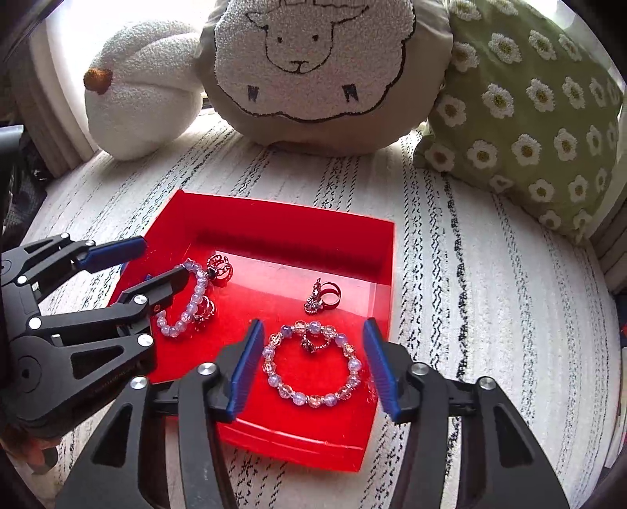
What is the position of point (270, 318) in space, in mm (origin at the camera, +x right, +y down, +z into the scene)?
(-34, 49, 196)

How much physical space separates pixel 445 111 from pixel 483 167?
9.4 cm

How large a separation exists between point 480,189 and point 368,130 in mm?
196

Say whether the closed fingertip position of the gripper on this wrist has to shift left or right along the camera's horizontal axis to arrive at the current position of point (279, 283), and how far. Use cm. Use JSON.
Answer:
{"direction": "left", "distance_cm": 3.0}

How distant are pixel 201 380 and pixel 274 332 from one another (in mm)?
124

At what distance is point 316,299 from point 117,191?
398 millimetres

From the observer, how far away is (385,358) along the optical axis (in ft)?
0.268

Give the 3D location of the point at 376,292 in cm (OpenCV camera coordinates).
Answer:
(5.7, 2.8, 20.5)

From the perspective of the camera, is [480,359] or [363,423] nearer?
[363,423]

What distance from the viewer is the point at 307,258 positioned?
22.6 cm

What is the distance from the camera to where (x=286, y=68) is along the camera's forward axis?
0.210 metres

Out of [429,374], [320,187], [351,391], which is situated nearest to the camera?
[429,374]

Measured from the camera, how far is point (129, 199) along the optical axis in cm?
29.3

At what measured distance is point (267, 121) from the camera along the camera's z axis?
0.908 feet

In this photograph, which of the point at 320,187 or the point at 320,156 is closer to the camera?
the point at 320,187

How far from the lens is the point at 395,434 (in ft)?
0.467

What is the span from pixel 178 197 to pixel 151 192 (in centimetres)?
15.5

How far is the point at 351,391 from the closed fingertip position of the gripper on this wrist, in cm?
7.2

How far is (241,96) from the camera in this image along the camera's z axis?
25.2 cm

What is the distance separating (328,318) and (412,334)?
0.074m

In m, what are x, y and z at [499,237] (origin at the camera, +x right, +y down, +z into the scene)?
(0.244, -0.030, 0.242)

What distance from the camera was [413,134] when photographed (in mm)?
368

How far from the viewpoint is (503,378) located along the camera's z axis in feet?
0.505

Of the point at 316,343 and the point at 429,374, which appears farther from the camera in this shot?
the point at 316,343

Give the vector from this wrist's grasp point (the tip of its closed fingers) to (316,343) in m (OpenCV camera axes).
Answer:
(0.003, 0.029, 0.053)

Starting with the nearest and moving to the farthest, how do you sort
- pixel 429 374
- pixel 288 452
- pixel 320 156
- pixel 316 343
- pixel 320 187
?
1. pixel 429 374
2. pixel 288 452
3. pixel 316 343
4. pixel 320 187
5. pixel 320 156

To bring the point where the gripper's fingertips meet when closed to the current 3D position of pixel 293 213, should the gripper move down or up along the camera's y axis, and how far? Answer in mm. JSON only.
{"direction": "up", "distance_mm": 76}
